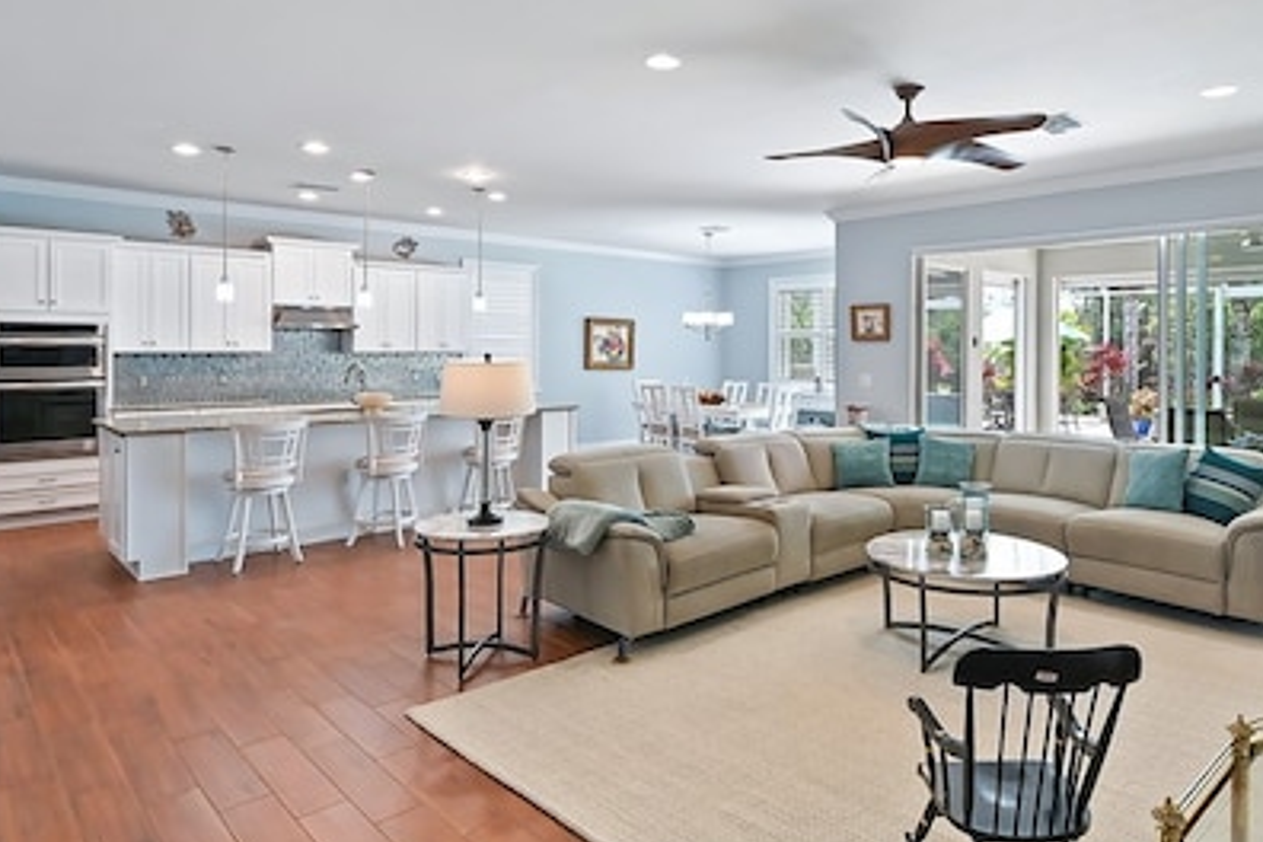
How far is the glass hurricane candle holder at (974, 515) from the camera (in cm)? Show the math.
Opposite edges: (974, 481), (976, 558)
True span: about 35.6 cm
Span in pixels = sqrt((976 - 974)^2 + (558 - 481)^2) = 77 px
Focal length: about 860 px
Distance from the camera = focal length * true span / span in pixels = 860 * 35.6 / 77 = 397.6 cm
